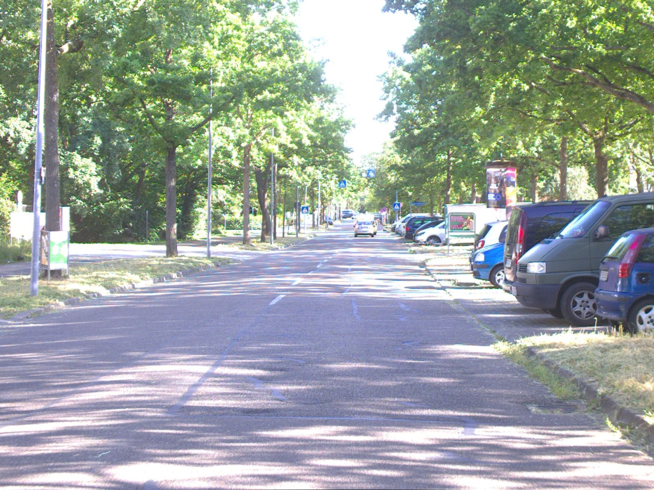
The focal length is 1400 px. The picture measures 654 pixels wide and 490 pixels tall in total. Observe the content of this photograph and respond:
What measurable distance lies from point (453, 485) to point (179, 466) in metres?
1.76

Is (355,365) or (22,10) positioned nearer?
(355,365)

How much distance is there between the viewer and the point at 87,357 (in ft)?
54.0

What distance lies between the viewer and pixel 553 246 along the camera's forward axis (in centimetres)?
2060

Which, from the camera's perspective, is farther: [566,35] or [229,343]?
[566,35]

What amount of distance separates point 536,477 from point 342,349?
8.35m

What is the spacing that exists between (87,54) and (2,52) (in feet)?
6.64

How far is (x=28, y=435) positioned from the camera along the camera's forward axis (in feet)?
33.8

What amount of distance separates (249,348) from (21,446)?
7.53 m

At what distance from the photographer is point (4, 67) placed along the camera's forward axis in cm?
3592

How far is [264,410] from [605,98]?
108 feet

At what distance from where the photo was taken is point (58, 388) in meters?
13.6

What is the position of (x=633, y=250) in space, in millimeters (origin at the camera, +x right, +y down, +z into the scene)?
(3854, 65, 17564)

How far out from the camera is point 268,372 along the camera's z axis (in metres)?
14.5

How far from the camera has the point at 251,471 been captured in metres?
8.65

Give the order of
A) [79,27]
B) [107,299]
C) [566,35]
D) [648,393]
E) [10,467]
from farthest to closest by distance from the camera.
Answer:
[566,35] > [79,27] > [107,299] > [648,393] > [10,467]

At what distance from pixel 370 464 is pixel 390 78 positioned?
71.9 metres

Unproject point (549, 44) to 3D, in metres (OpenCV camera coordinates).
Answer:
(6.35, -5.69, 39.83)

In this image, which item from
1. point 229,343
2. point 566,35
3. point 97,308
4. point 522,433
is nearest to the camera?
point 522,433

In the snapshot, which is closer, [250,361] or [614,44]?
[250,361]

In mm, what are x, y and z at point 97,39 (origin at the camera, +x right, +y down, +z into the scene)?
(-5341, -4738, 32542)

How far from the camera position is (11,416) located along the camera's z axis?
38.4ft

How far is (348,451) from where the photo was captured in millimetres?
9393
